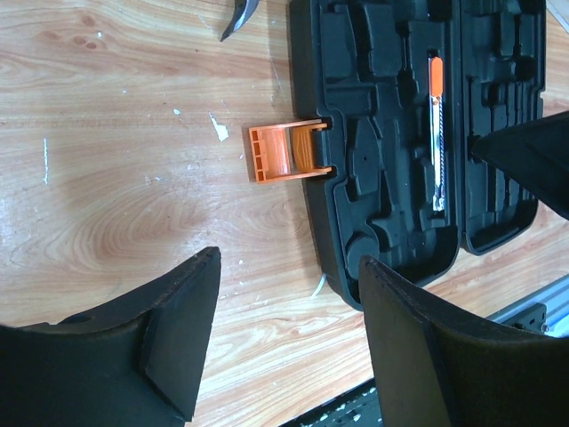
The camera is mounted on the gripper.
(1) How far does the camera sit from pixel (161,392), in centimetres? Round it. Tell me briefly.
Solution: Measured from the camera, pixel (161,392) is 8 centimetres away.
(2) How far apart, point to point, are pixel (401,13) and pixel (161,392), in centimetres? Round it. Tell me briefly.
Solution: Straight-line distance, pixel (401,13) to pixel (161,392): 30 centimetres.
(3) What's the distance from my viewpoint to pixel (244,356), in centimetres? Round it. Tell me briefly.
Solution: The depth of pixel (244,356) is 24 centimetres.
